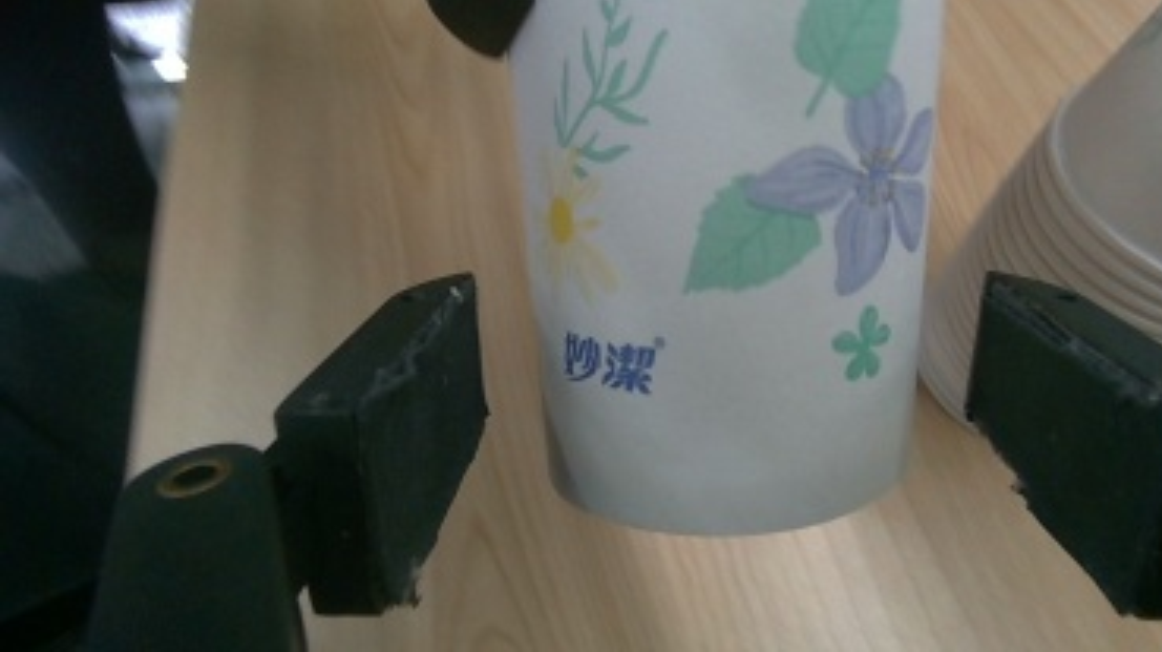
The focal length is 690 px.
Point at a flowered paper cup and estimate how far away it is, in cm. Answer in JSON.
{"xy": [725, 48], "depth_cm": 9.0}
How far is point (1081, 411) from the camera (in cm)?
7.6
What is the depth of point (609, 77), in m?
0.093
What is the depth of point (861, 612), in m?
0.198
